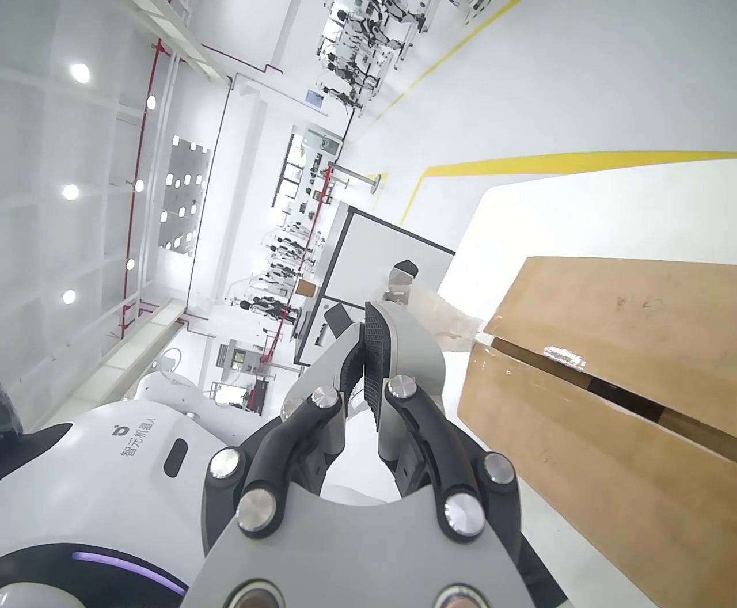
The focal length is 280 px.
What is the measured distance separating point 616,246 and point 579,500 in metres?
0.39

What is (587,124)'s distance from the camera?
4.043ft

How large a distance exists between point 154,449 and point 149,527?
3.49 inches

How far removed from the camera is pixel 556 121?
1.41 metres

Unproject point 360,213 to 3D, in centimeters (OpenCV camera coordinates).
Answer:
(-1.5, -35.4, 101.2)

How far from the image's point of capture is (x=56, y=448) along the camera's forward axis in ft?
1.08

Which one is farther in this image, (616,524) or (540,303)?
(540,303)

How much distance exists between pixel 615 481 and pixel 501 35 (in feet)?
10.75

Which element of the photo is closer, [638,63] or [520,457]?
[520,457]

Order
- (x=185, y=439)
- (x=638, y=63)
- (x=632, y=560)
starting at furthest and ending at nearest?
(x=638, y=63), (x=185, y=439), (x=632, y=560)

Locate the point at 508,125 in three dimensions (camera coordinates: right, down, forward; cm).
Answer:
(96.3, -124.7, 177.5)

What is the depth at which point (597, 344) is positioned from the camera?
0.857ft

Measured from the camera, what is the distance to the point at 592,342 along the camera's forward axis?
10.44 inches

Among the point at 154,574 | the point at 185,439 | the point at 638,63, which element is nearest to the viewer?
the point at 154,574

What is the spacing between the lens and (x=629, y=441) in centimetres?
21.4

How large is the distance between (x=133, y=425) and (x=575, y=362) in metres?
0.55

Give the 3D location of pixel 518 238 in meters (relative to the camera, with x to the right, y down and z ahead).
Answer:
(0.352, -0.165, 0.625)

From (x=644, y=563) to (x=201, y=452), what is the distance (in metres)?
0.51

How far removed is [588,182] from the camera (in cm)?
49.8

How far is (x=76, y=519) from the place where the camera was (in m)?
0.28

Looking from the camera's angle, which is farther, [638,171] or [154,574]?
[638,171]

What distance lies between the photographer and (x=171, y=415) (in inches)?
16.86

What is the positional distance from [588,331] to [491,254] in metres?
0.46
